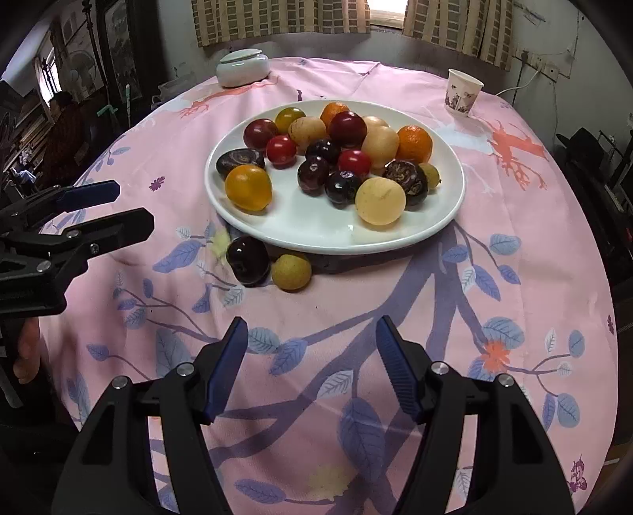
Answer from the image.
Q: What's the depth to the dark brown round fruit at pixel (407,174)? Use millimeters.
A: 185 millimeters.
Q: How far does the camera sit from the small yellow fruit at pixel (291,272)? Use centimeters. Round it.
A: 16 centimeters.
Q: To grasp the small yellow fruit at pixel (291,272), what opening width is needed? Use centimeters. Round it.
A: 3 centimeters.
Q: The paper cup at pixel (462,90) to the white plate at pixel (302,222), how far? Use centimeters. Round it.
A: 40 centimeters.
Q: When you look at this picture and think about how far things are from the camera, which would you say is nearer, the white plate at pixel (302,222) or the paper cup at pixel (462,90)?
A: The white plate.
